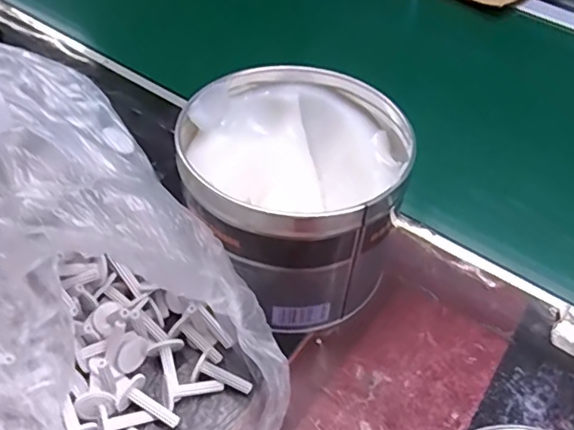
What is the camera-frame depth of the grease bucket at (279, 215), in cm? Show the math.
Opposite edges: (295, 66), (295, 332)
Physical size across the line of sight ~ 16.2 cm
Size in the image = 332 - 66 = 266 px
Focal length ~ 560 px
Distance = focal length * physical size / size in the image = 560 * 16.2 / 266 = 34.1 cm
